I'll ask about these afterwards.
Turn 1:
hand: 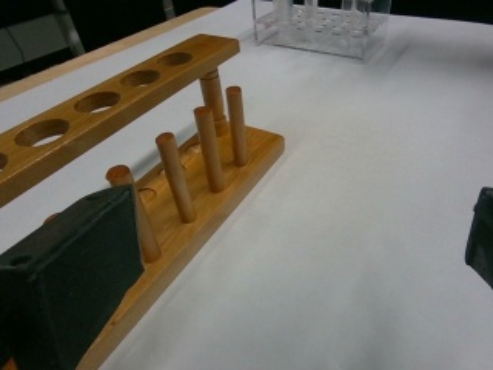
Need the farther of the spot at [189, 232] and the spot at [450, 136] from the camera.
The spot at [450, 136] is the more distant one.
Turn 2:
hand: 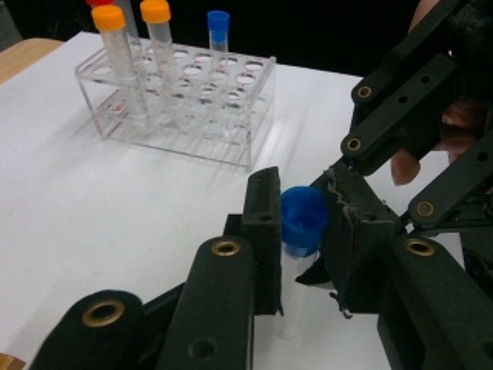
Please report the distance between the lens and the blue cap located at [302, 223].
Its depth is about 0.087 m.
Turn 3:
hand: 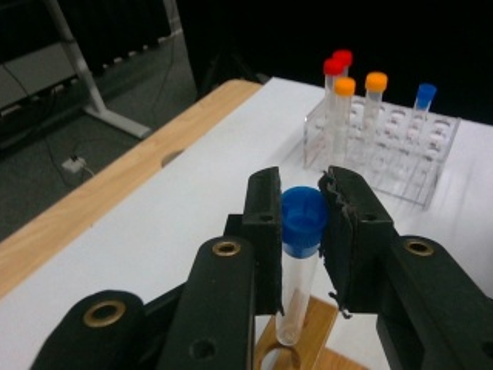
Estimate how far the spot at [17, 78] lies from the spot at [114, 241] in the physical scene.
My estimate is 1.504 m.
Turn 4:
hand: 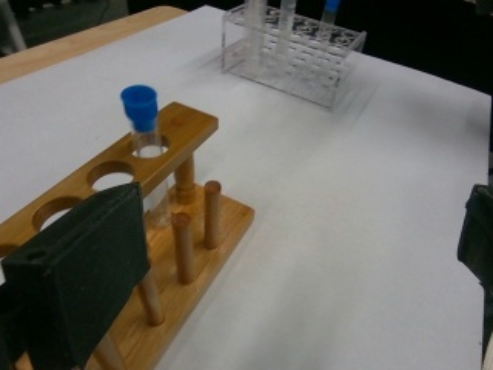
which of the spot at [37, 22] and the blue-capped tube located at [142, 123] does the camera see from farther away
The spot at [37, 22] is the farther one.
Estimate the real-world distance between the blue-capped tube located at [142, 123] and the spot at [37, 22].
My estimate is 2.264 m.
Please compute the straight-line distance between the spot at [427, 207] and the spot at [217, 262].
Close to 0.196 m.
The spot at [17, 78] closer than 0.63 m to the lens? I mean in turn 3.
No
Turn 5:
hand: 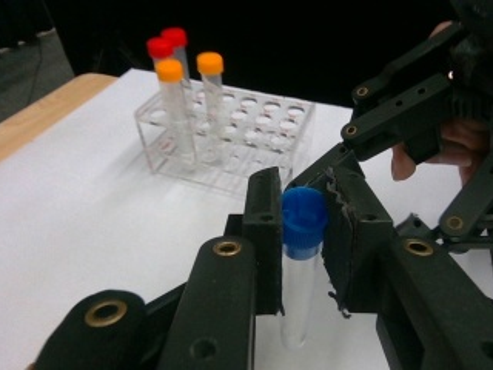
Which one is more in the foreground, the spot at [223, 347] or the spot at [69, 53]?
Closer: the spot at [223, 347]
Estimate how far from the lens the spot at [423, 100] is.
Somewhere near 0.141 m.
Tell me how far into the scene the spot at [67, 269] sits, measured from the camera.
Close to 0.283 m.
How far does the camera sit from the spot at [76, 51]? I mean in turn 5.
That's 1.344 m.
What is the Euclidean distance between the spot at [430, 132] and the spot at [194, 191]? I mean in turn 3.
Best guess: 0.277 m.
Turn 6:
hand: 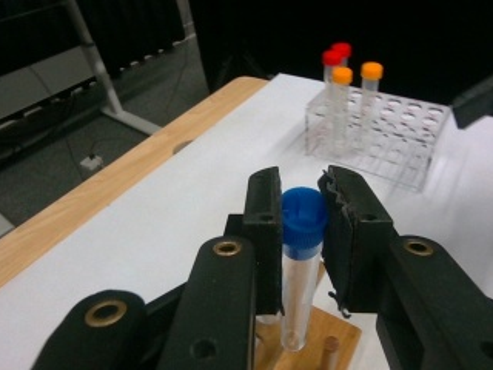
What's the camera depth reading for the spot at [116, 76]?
Its depth is about 2.206 m.
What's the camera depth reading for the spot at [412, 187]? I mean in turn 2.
Its depth is about 0.290 m.
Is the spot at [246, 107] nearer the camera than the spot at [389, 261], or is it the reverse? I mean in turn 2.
The spot at [389, 261] is nearer.
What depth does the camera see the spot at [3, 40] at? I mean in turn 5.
It's roughly 1.991 m from the lens.
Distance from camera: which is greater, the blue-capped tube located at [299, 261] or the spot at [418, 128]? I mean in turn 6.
It would be the spot at [418, 128].
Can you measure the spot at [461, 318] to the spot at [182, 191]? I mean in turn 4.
They're about 0.213 m apart.
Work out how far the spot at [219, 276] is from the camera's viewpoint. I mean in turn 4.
About 0.231 m.
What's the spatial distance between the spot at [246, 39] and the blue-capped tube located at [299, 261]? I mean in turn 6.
Around 1.541 m, point to point.
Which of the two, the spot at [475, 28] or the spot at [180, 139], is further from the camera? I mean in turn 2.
The more distant is the spot at [180, 139].
